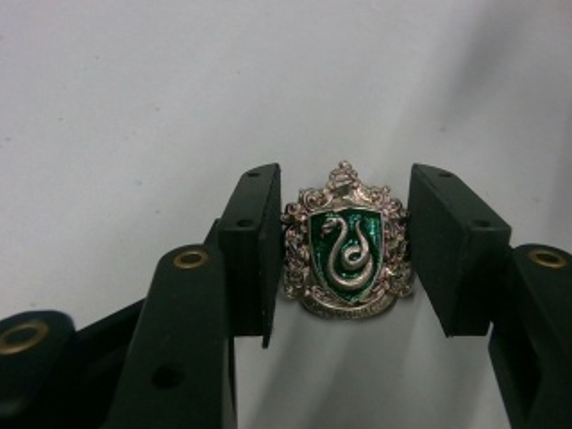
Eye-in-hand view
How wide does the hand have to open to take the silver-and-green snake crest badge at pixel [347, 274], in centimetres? Somewhere near 2.8 cm.
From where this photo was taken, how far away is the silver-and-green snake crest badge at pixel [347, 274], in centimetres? 9.1 cm.
